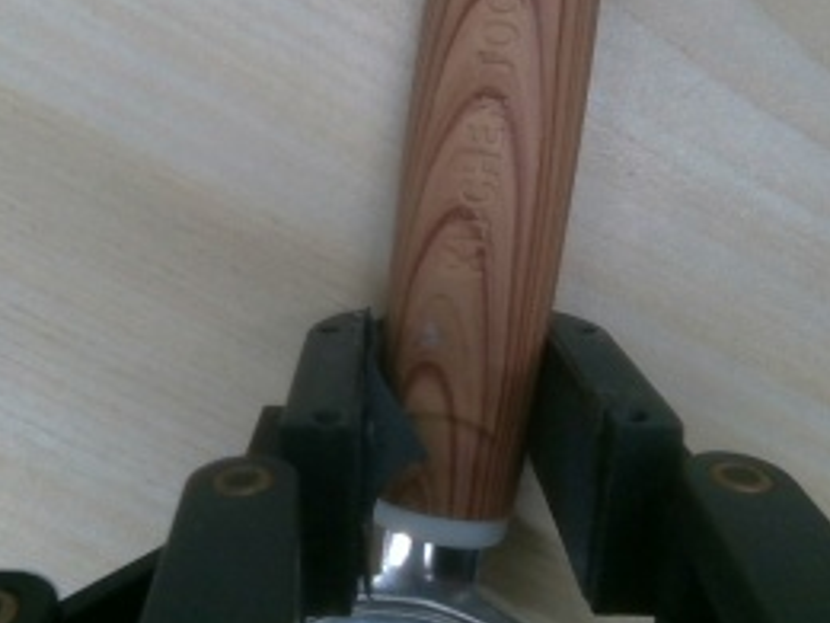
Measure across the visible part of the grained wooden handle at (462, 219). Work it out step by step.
Real size ≈ 2.0 cm
Edge pixels: (401, 211), (562, 233)
Size in pixels = √((562 − 401)² + (233 − 211)²) = 162 px
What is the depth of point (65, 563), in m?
0.123
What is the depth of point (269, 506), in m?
0.064
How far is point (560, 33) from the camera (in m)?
0.079
